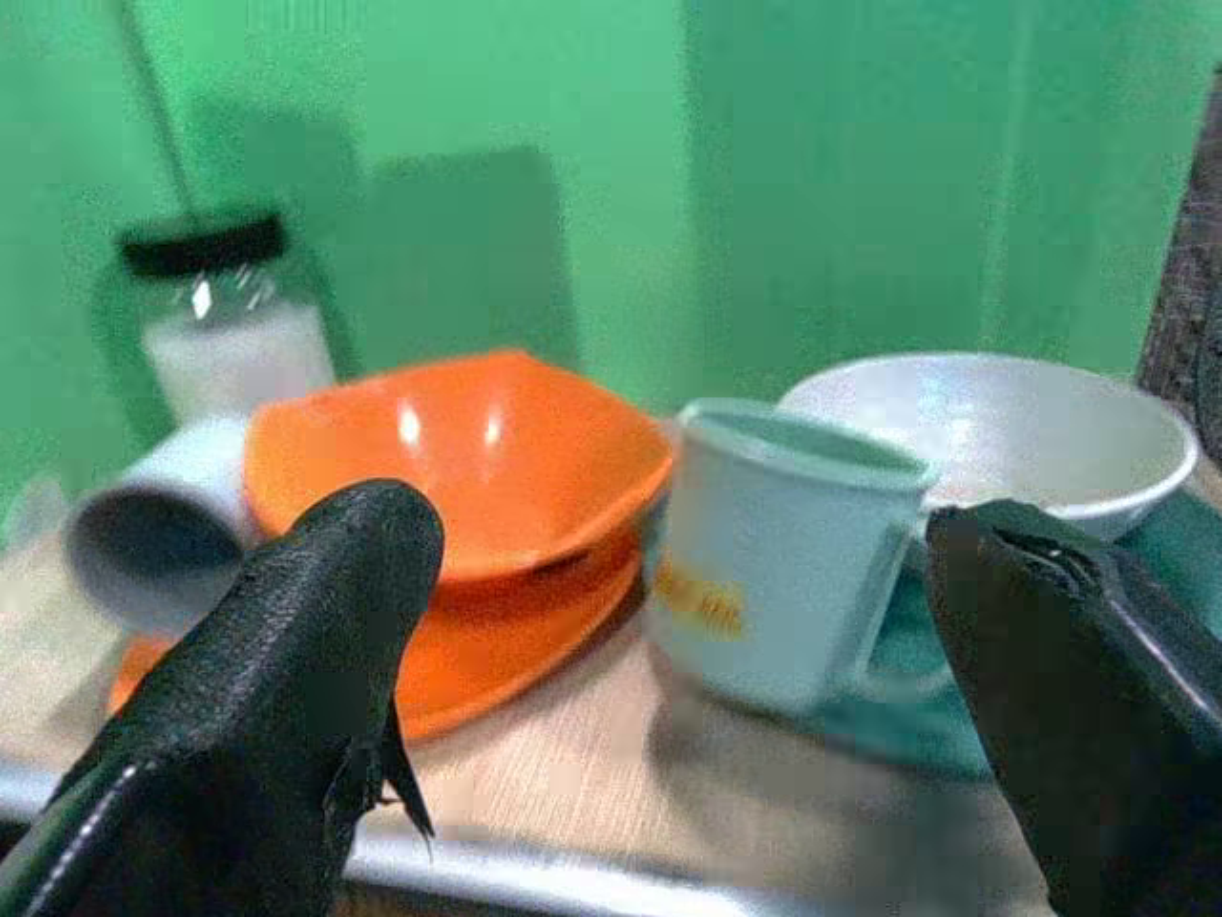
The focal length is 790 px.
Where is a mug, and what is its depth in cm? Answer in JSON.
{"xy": [795, 516], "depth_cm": 22.1}
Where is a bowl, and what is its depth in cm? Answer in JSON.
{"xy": [1066, 440], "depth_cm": 34.8}
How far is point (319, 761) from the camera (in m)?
0.068
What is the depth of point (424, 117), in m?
0.449
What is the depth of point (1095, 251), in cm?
40.7
